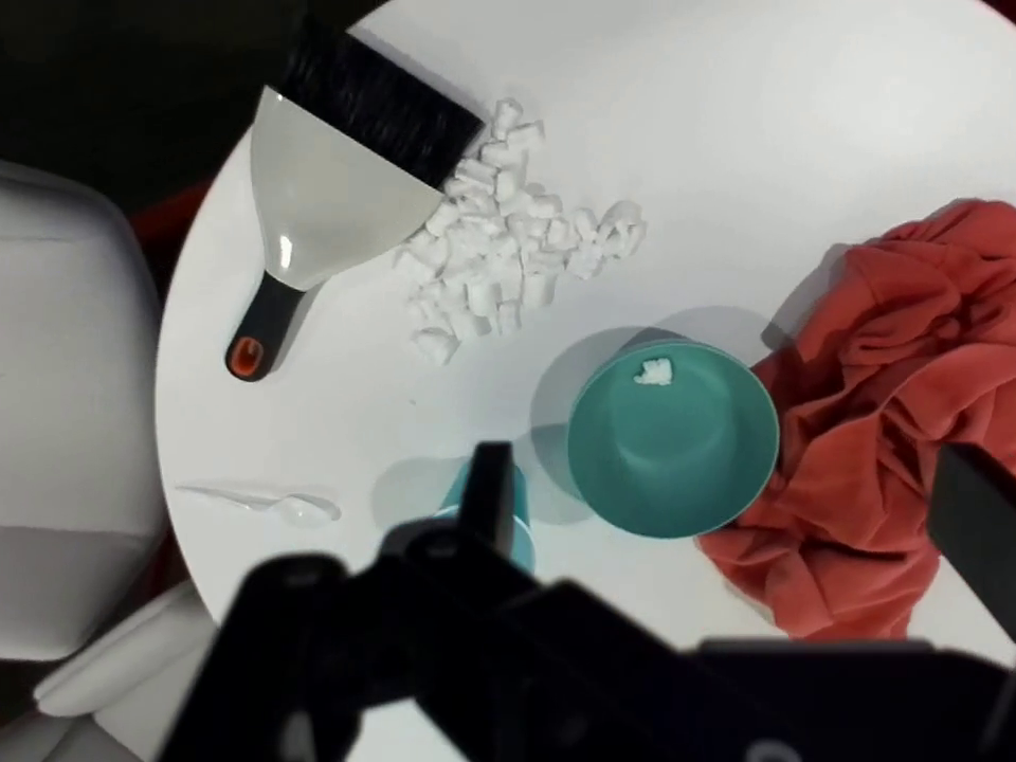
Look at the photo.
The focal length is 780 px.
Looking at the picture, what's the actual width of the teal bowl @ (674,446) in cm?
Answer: 17.3 cm
